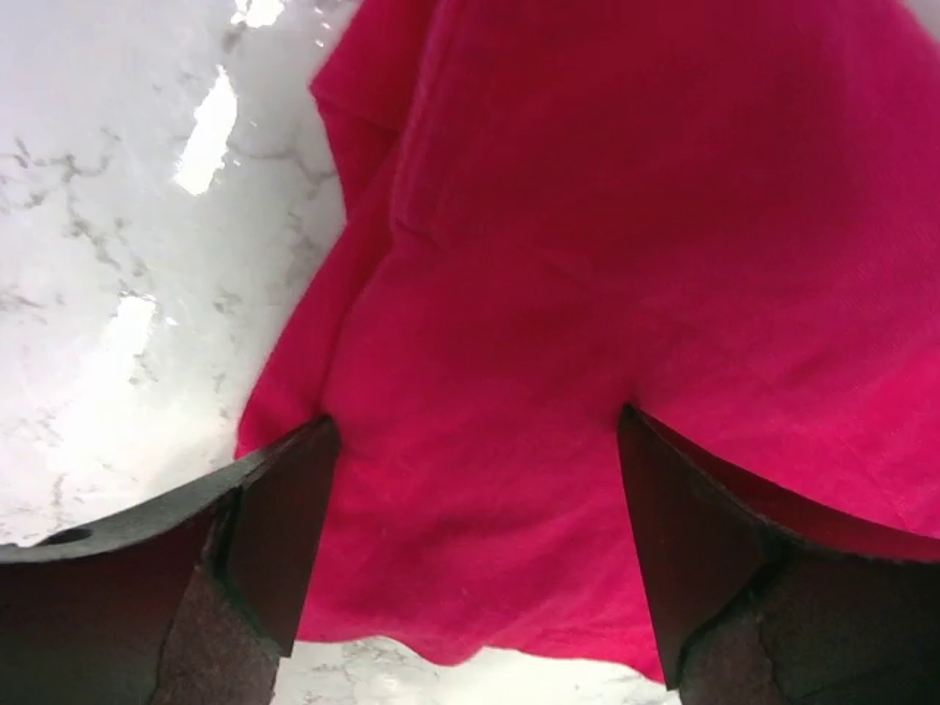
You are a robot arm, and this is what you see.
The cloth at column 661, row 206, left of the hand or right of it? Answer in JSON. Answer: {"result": "right"}
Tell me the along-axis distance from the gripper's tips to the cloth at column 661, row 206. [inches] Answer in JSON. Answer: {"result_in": 0.5}
